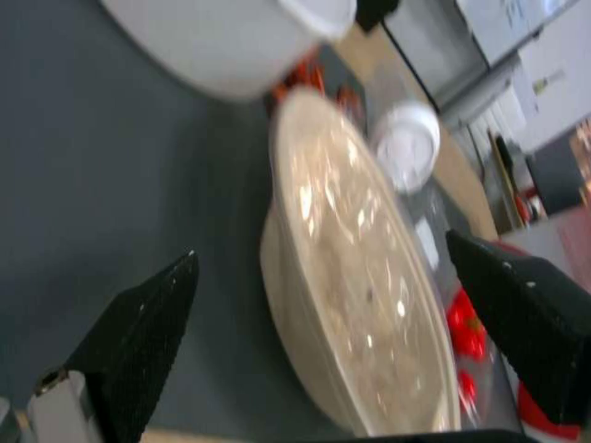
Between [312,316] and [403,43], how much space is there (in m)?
2.954

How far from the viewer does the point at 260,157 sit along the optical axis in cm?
26.4

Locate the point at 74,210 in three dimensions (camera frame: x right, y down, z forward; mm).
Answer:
(-115, -5, 154)

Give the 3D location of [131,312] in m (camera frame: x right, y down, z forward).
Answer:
(-0.045, 0.018, 0.082)

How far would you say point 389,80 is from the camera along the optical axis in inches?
16.41

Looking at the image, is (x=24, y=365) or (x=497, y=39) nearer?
(x=24, y=365)

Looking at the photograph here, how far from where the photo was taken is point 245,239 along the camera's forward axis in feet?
0.742

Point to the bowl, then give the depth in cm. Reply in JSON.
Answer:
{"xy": [344, 296], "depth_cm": 24.0}

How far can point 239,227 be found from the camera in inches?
8.87

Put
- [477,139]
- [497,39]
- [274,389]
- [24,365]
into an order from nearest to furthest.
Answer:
[24,365] → [274,389] → [477,139] → [497,39]

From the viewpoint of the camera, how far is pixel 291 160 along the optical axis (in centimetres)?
17.9

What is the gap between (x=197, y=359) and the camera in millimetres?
174

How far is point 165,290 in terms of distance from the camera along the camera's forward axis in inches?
3.66

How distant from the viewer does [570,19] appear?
2.259 m

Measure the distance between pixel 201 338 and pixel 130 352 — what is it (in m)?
0.111

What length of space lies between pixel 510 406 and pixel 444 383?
1.363 ft

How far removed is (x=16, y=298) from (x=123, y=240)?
0.048 m

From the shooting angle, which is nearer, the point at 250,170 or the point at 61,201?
the point at 61,201
